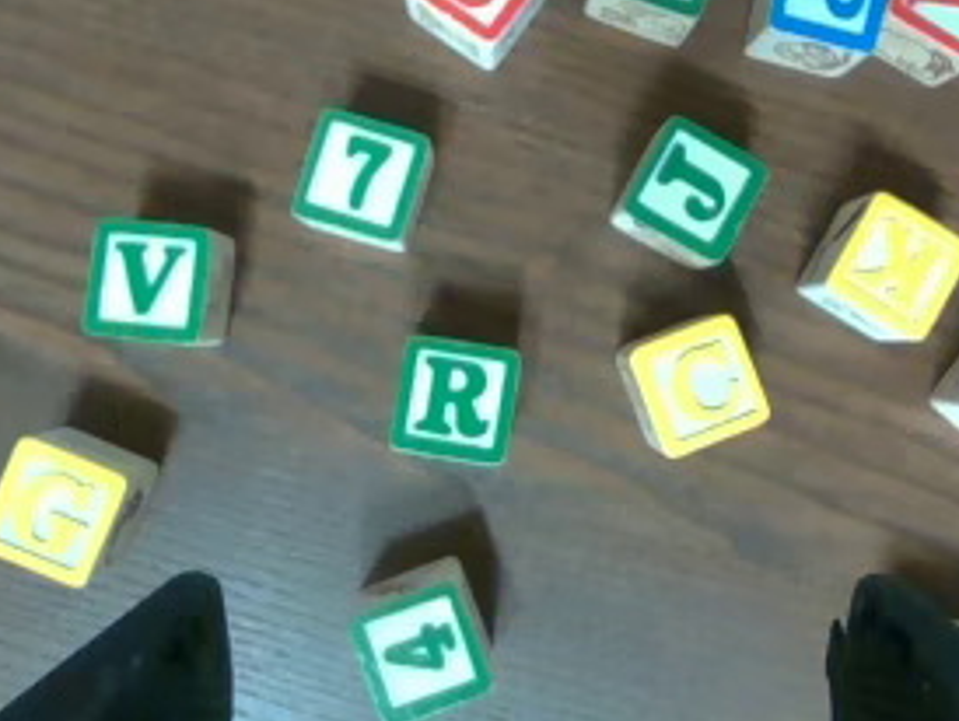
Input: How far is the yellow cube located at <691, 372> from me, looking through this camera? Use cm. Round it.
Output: 29 cm
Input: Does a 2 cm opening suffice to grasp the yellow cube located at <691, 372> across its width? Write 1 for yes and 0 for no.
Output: 0
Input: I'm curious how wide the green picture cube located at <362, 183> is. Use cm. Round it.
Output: 3 cm
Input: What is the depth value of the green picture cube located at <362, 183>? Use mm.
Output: 295 mm
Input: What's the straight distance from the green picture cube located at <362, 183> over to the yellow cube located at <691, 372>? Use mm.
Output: 98 mm
